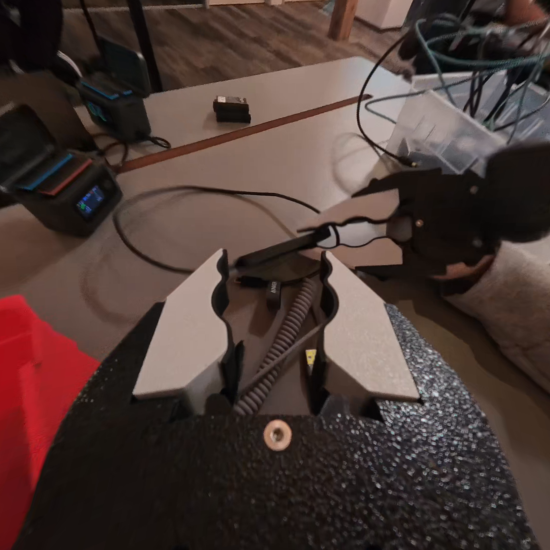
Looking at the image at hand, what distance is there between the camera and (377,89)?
531 mm

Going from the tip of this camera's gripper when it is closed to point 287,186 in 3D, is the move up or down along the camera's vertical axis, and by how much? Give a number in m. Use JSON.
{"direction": "up", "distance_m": 0.109}

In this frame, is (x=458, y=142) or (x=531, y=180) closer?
(x=531, y=180)

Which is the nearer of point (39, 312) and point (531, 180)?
point (531, 180)

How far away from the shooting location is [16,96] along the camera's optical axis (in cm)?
27.7

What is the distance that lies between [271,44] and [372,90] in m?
2.873

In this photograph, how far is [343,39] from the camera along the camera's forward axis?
9.164 ft

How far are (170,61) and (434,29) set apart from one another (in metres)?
2.130

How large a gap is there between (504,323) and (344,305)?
0.782 feet

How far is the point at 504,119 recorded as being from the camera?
378mm

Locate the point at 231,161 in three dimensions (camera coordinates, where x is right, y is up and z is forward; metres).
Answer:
(-0.065, 0.166, 0.338)

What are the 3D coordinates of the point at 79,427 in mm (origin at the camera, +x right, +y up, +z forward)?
(-46, -36, 54)

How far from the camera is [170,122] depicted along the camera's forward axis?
1.206 ft

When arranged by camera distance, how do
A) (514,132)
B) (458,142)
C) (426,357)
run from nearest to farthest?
(426,357), (458,142), (514,132)

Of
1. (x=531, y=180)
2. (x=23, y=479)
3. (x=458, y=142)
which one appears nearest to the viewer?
(x=531, y=180)

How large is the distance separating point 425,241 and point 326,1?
18.179ft

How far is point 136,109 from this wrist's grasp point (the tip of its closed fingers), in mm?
317

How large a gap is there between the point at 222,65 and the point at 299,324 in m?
2.767

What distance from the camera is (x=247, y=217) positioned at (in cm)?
28.8

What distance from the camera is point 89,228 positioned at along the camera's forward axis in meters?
0.239

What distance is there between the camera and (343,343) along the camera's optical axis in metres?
0.075

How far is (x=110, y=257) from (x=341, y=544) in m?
0.275

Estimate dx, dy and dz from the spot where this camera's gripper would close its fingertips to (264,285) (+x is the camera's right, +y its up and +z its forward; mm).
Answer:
(-11, -26, 88)

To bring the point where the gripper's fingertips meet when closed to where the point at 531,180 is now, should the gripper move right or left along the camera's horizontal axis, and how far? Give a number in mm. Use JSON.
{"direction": "right", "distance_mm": 116}

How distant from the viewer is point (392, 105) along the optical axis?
49.7 cm

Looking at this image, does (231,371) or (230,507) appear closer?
(230,507)

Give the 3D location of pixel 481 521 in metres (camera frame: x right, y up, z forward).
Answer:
(0.035, -0.042, 0.039)
